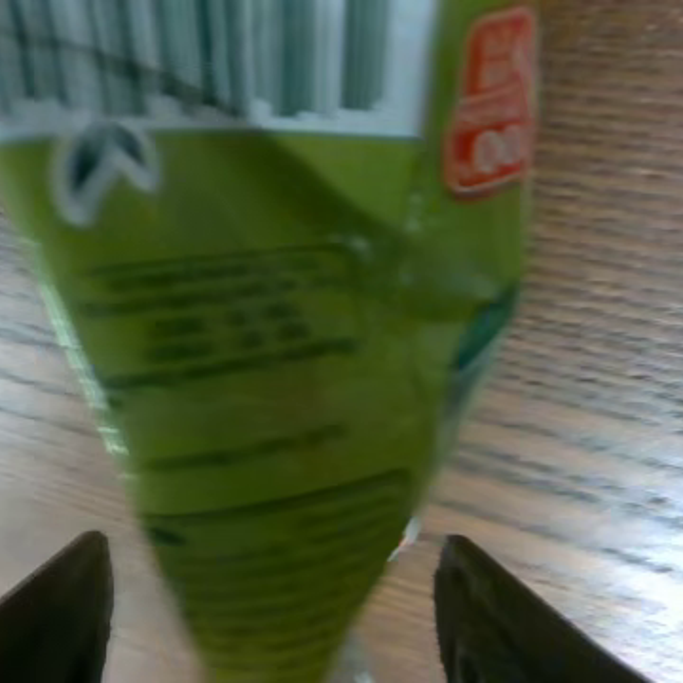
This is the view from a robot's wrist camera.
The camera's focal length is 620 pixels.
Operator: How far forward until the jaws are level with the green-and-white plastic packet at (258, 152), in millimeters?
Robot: 17 mm
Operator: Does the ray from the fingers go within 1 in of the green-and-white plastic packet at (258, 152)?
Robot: No
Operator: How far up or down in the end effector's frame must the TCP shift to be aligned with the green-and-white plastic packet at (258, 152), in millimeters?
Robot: Up: 59 mm
